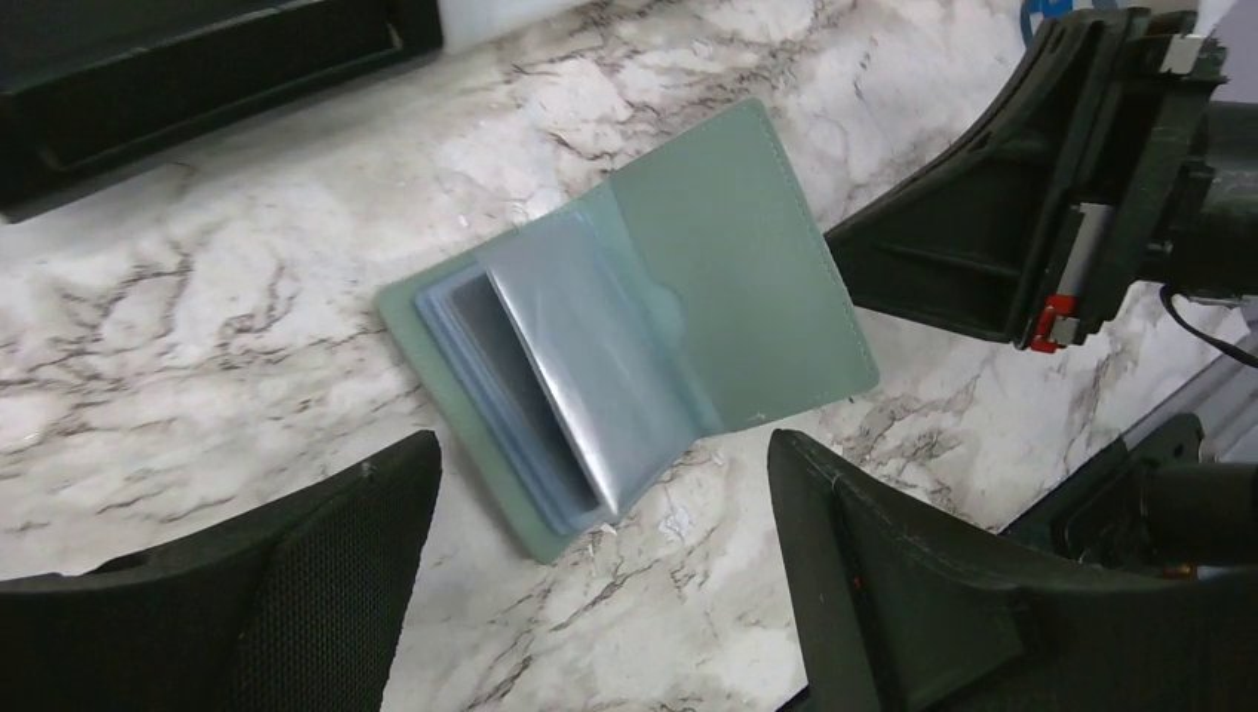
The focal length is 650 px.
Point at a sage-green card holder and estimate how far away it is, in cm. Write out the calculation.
Location: (669, 304)
Opposite edges: (454, 431), (822, 239)
Apparent size = √((822 - 454)² + (431 - 239)²) = 415 px
Actual size ≈ 13.0 cm
Depth = focal length × actual size / apparent size = 650 × 13.0 / 415 = 20.4 cm
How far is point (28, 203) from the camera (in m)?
0.143
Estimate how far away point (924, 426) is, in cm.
32.6
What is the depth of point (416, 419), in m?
0.207
